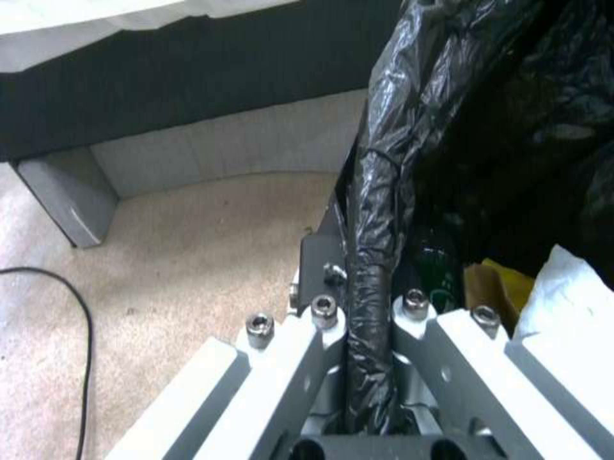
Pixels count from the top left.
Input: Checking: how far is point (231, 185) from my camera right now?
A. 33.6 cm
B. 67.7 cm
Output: B
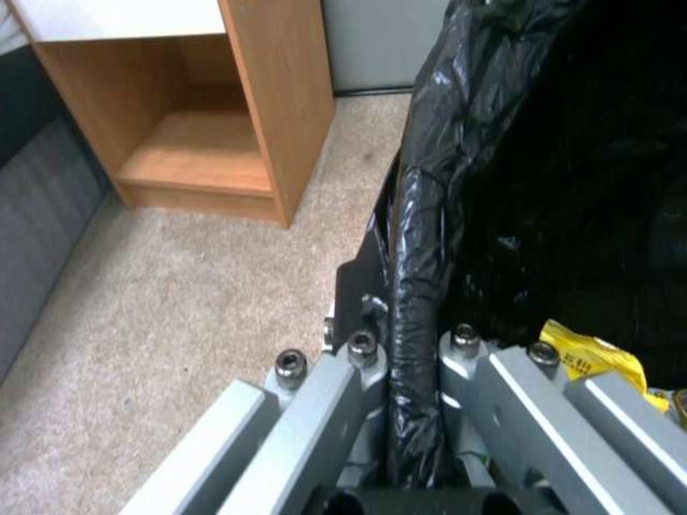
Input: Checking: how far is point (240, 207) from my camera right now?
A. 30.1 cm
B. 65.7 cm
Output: B
